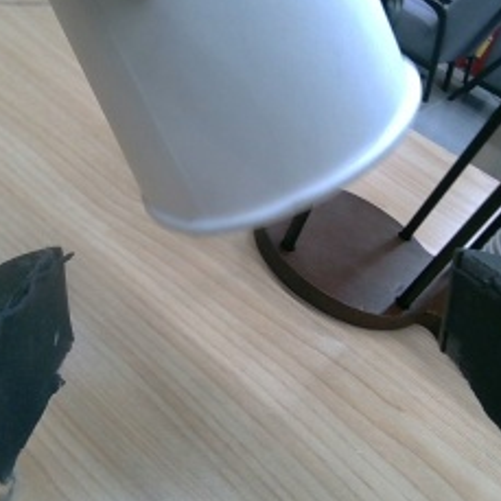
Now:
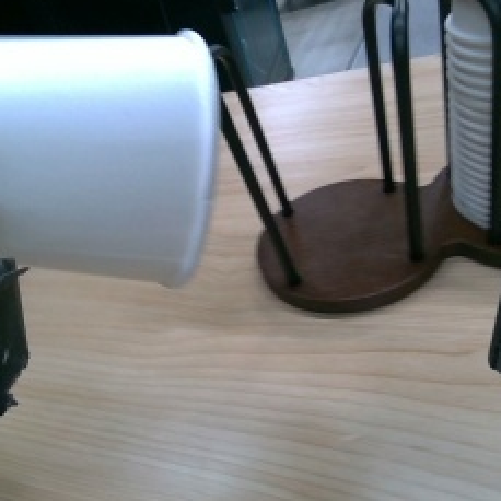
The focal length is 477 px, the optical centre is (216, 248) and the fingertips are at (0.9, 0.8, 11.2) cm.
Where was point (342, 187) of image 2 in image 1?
[365, 205]
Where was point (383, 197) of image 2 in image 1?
[397, 239]
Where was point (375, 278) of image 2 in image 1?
[357, 294]
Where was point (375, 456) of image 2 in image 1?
[278, 439]
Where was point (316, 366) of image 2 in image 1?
[263, 329]
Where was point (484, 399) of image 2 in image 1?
[394, 454]
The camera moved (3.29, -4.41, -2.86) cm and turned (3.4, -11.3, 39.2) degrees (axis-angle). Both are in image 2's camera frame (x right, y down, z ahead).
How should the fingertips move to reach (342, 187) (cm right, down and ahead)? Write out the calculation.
Match in image 1: (365, 205)
Lens distortion: small
Corrected for the turn = (365, 205) rotated by (-3.4, 11.3, -39.2) degrees = (409, 107)
Disparity in y = 107 - 187 = -80 px
Pixels from centre = 107 - 248 = -141 px
Depth = (focal length · move down - pixels from centre · move ahead) / disparity = (477 · (-4.41) - (-141) · (-2.86)) / (-80) = (-2103.57 - 403.26) / (-80) = -2506.83 / (-80) = 31.3 cm
Right of the camera = (x - centre x) · depth / focal length = (342 - 216) · 31.3 / 477 = 8.3 cm
Down from the camera = (y - centre y) · depth / focal length = (187 - 248) · 31.3 / 477 = -4.0 cm
Offset = (right, down, depth) - fingertips = (8.3, -4.0, 31.3) - (0.9, 0.8, 11.2) = (7.4, -4.8, 20.1) cm
Is that point where the fingertips would close? no
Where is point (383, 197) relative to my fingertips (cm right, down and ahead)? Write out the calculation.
Match in image 1: (397, 239)
Lens distortion: small
Corrected for the turn = (397, 239) rotated by (-3.4, 11.3, -39.2) degrees = (463, 111)
Disparity in y = 111 - 197 = -86 px
Pixels from centre = 111 - 248 = -137 px
Depth = (focal length · move down - pixels from centre · move ahead) / disparity = (477 · (-4.41) - (-137) · (-2.86)) / (-86) = (-2103.57 - 391.82) / (-86) = -2495.39 / (-86) = 29.0 cm
Right of the camera = (x - centre x) · depth / focal length = (383 - 216) · 29.0 / 477 = 10.2 cm
Down from the camera = (y - centre y) · depth / focal length = (197 - 248) · 29.0 / 477 = -3.1 cm
Offset = (right, down, depth) - fingertips = (10.2, -3.1, 29.0) - (0.9, 0.8, 11.2) = (9.3, -3.9, 17.8) cm
Is that point where the fingertips would close? no
